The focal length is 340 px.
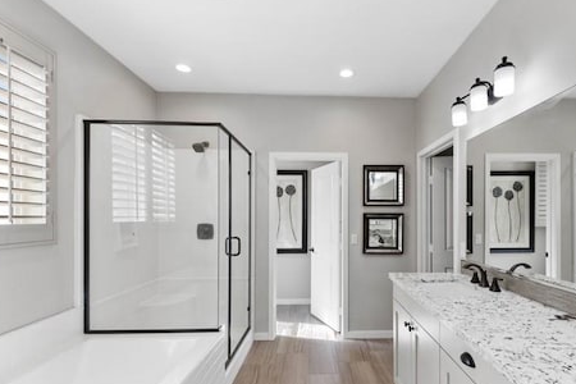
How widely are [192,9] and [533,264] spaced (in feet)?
8.37

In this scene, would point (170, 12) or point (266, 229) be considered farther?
point (266, 229)

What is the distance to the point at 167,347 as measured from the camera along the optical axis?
228 centimetres

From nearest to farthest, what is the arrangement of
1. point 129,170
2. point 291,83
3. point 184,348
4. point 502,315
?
point 502,315 → point 184,348 → point 129,170 → point 291,83

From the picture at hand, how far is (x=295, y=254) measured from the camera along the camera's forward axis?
5129mm

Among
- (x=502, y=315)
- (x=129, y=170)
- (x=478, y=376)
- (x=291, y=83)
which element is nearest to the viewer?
(x=478, y=376)

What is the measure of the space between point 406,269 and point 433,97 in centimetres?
179

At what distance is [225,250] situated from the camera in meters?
2.81

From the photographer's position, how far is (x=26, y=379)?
71.7 inches

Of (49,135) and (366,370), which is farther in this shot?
(366,370)

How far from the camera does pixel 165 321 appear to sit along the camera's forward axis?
2545 mm

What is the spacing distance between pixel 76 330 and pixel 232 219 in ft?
4.28

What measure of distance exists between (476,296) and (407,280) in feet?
1.89

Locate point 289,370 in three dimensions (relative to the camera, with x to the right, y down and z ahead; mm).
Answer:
(30, 1562, 2845)

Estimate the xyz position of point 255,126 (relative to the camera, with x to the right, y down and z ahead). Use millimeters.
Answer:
(-325, -703, 3796)

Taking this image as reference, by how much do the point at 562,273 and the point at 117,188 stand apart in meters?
2.83

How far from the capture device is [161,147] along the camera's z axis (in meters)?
2.67

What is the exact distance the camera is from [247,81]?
3.45m

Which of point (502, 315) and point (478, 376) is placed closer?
point (478, 376)

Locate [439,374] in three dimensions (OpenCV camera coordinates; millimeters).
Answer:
(724, 869, 1463)

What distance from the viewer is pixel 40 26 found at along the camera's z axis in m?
2.32

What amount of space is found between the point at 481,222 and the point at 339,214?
5.70 feet

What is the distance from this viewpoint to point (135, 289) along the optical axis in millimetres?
2634
